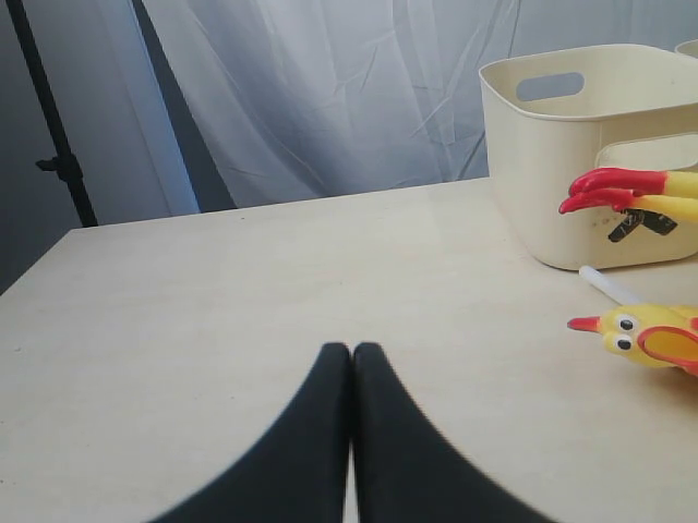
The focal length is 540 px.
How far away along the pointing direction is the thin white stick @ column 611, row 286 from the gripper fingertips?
Approx. 30.0 cm.

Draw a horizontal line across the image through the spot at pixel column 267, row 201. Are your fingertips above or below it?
Below.

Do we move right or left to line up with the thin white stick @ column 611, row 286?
Right.

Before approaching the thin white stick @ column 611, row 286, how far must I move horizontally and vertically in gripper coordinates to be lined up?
21.4 cm to the right and 12.1 cm down.

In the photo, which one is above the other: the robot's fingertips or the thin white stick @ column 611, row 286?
The thin white stick @ column 611, row 286.

